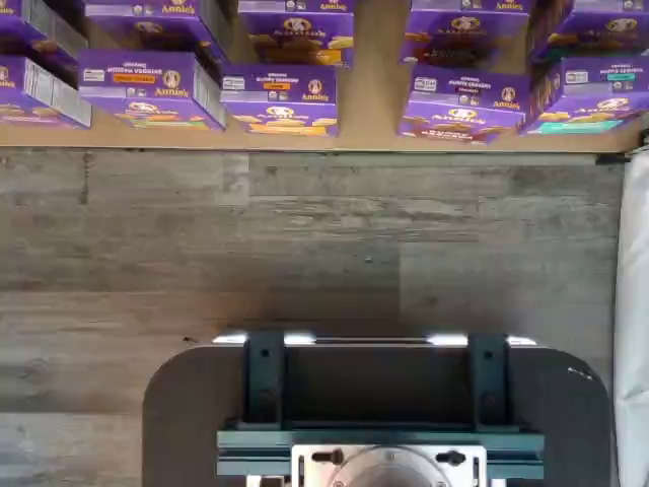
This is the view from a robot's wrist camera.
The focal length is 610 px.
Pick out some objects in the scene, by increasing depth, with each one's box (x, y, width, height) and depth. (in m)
- purple snack box: [523, 56, 126, 78]; 0.710 m
- purple snack box: [399, 65, 130, 78]; 0.714 m
- purple snack box: [221, 65, 117, 71]; 0.720 m
- purple snack box: [79, 50, 147, 80]; 0.722 m
- purple snack box: [529, 0, 120, 61]; 0.734 m
- purple snack box: [85, 0, 147, 64]; 0.745 m
- purple snack box: [0, 55, 91, 74]; 0.757 m
- purple snack box: [0, 0, 88, 83]; 0.761 m
- purple snack box: [238, 0, 117, 67]; 0.764 m
- purple snack box: [401, 0, 132, 67]; 0.765 m

